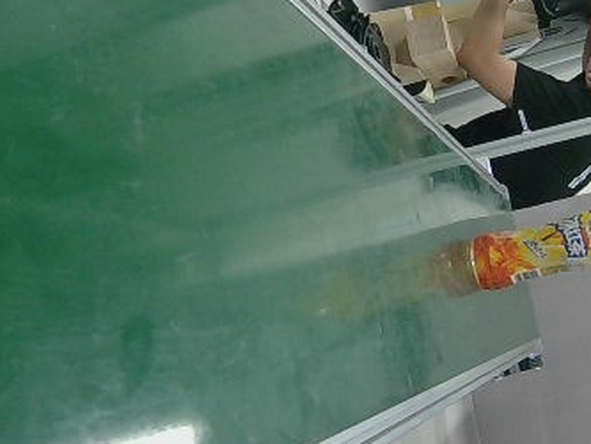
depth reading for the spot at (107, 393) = 24.5 centimetres
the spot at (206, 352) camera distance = 30.4 centimetres
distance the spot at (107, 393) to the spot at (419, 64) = 185.6 centimetres
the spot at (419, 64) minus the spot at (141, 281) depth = 173.9 centimetres
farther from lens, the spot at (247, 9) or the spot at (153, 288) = The spot at (247, 9)
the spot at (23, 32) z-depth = 24.5 centimetres
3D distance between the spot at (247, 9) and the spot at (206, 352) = 19.4 centimetres
